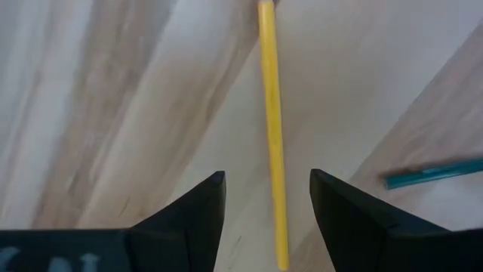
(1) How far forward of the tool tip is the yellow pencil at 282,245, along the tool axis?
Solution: 1.3 inches
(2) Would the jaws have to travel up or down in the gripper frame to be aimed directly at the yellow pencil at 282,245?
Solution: down
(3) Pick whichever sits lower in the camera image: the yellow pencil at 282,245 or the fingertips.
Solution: the yellow pencil at 282,245
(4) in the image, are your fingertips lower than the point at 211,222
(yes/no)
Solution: no
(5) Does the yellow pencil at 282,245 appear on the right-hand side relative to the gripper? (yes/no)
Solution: yes
